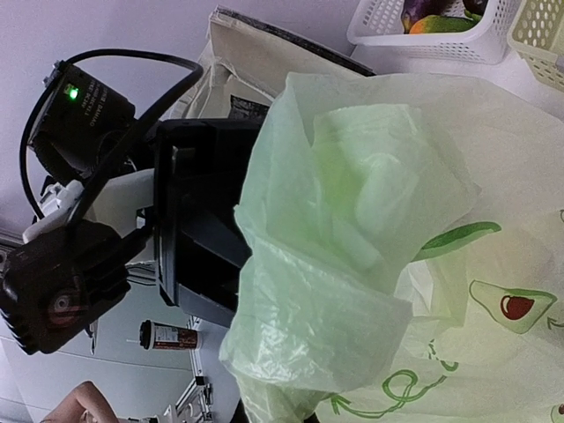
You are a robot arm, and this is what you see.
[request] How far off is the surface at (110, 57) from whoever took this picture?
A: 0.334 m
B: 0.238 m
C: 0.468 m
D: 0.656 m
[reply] C
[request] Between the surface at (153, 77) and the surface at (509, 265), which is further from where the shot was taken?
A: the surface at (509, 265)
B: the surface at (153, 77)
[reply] B
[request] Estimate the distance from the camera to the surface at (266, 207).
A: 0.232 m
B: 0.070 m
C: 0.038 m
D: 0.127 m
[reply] B
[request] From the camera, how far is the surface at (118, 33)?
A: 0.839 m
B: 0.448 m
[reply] B
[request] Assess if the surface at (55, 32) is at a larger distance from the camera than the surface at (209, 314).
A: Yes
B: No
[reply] A
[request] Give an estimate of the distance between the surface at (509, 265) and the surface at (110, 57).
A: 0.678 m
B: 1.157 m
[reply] A
